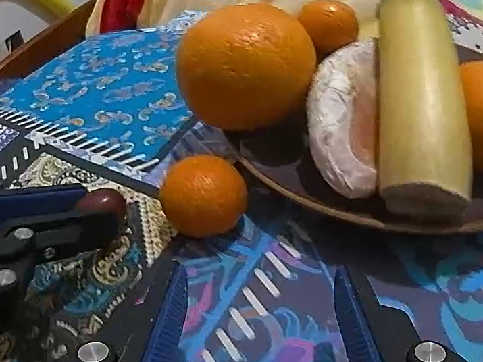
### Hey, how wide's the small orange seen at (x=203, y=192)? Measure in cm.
Roughly 3.5 centimeters.

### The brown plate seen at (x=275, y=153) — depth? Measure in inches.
Around 8.0 inches.

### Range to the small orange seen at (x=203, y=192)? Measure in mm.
165 millimeters from the camera.

